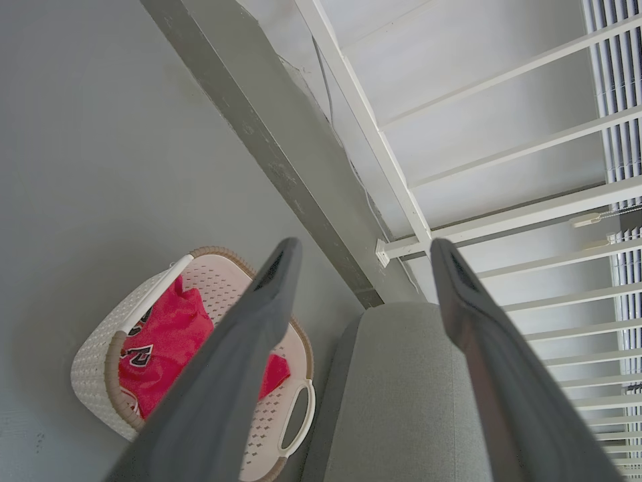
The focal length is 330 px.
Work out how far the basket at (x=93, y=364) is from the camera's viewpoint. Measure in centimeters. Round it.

around 34 cm

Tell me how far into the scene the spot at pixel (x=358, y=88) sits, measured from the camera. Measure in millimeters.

around 729 mm

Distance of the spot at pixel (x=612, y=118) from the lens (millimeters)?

around 622 mm

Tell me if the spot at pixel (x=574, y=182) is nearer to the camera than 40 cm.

no

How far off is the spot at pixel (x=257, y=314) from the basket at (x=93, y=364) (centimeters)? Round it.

around 35 cm

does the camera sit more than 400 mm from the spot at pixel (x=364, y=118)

yes

